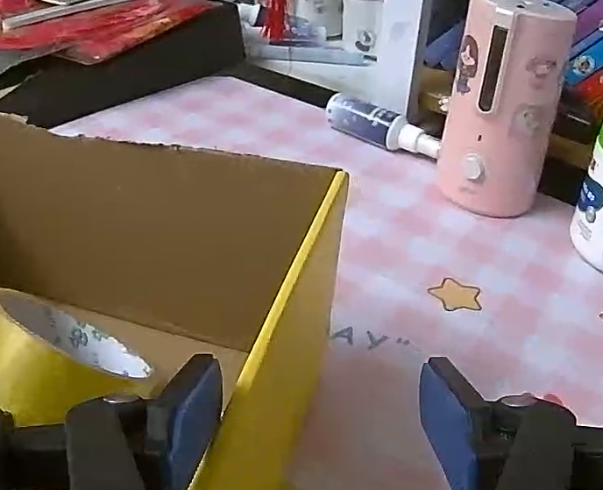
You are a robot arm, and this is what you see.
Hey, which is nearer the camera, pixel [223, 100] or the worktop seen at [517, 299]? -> the worktop seen at [517, 299]
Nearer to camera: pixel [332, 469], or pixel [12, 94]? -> pixel [332, 469]
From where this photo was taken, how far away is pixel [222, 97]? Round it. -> 66 centimeters
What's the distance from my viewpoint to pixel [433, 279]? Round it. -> 42 centimeters
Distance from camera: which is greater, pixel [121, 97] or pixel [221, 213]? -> pixel [121, 97]
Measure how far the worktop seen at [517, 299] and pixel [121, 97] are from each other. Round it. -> 42 centimeters
